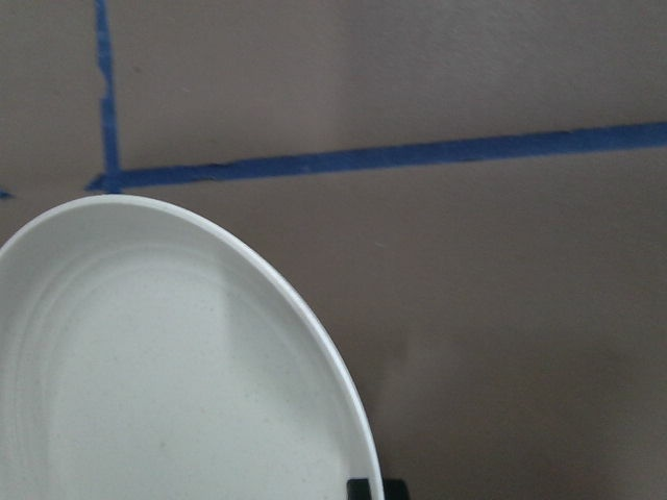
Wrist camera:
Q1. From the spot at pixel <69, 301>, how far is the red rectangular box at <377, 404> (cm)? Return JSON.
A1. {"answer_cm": null}

Q2. How far is the spot at pixel <480, 281> from me, looking through this camera (cm)? Return JSON.
A2. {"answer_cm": 22.2}

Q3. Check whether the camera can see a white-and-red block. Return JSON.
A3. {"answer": false}

Q4. The spot at pixel <541, 460> vs the spot at pixel <243, 384>: is the first one farther from the camera? Return JSON.
A4. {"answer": true}

